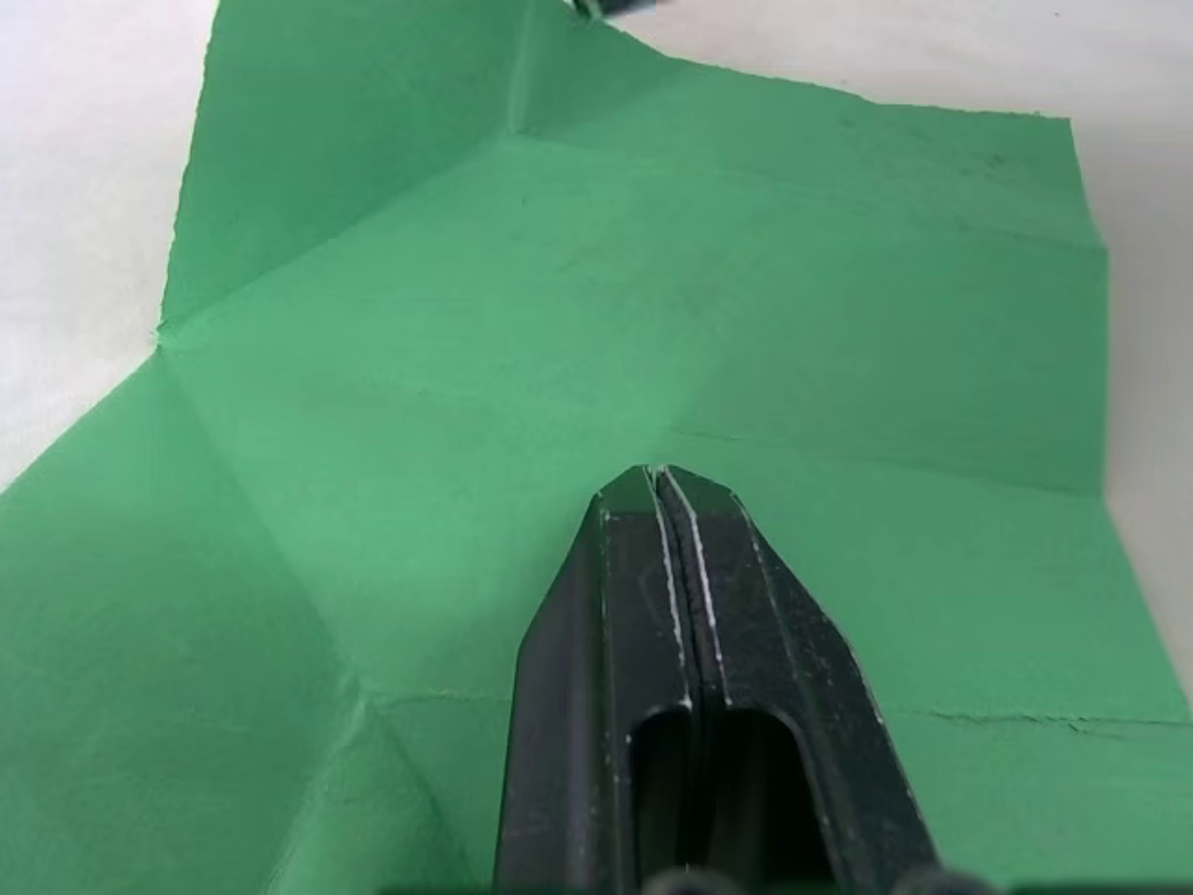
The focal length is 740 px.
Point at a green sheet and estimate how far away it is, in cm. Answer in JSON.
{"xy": [504, 256], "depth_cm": 12.3}
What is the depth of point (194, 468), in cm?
10.1
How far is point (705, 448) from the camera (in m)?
0.11
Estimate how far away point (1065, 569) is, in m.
0.10
